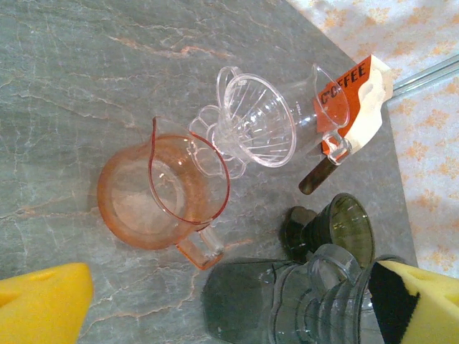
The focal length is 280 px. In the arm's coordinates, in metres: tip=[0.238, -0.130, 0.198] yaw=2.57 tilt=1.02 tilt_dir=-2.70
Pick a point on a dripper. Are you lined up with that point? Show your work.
Dripper: pixel (262, 122)
Spot straight below the gripper: (82, 278)
Error right in the picture ≈ 0.160 m
Error up in the picture ≈ 0.177 m
Picture right, in the arm's axes = (cos(yaw), sin(yaw)) = (cos(2.57), sin(2.57)) = (-0.841, 0.541)
Picture up, in the arm's axes = (-sin(yaw), cos(yaw)) = (-0.541, -0.841)
Move = error right × picture right + error up × picture up = 0.160 × (-0.841, 0.541) + 0.177 × (-0.541, -0.841) = (-0.230, -0.062) m
Goal = tip + move = (0.238, -0.130) + (-0.230, -0.062) = (0.008, -0.192) m
Distance to move = √((-0.230)² + (-0.062)²) = 0.238 m
Lined up (within 0.02 m)? 0.238 ≥ 0.02, so no
